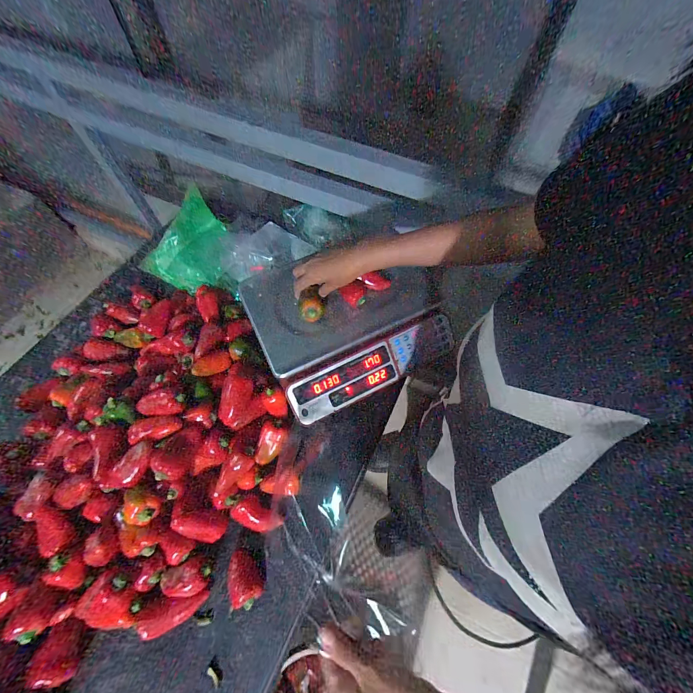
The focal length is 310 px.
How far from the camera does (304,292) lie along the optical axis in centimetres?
55.3

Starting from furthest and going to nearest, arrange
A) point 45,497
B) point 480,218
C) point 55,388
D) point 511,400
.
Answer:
point 55,388, point 45,497, point 480,218, point 511,400

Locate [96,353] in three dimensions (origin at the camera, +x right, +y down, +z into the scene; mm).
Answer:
(-499, 13, 616)

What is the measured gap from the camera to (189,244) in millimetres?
703

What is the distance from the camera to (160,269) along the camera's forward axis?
2.334ft

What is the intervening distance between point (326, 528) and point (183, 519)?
0.22 m

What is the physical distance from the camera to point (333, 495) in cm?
54.7

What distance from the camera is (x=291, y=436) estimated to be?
564mm

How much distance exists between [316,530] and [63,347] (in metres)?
0.62

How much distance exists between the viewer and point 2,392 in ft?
1.88

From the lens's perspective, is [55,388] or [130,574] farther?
[55,388]

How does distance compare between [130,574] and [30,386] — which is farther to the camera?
[30,386]

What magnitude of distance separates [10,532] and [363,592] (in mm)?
554

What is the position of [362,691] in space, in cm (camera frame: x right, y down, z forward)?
(1.5, 31.8, 28.4)

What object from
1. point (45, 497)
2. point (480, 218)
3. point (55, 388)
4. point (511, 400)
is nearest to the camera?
point (511, 400)

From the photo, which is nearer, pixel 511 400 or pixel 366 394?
pixel 511 400

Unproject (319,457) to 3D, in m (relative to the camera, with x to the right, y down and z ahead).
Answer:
(-0.050, 0.204, 0.567)

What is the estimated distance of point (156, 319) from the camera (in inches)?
25.01

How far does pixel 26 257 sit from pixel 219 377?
4.950 feet

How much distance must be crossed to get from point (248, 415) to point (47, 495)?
307 millimetres

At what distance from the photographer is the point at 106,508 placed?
479 mm

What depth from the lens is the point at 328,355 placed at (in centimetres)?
54.2

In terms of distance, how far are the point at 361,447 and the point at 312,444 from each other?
3.65 inches
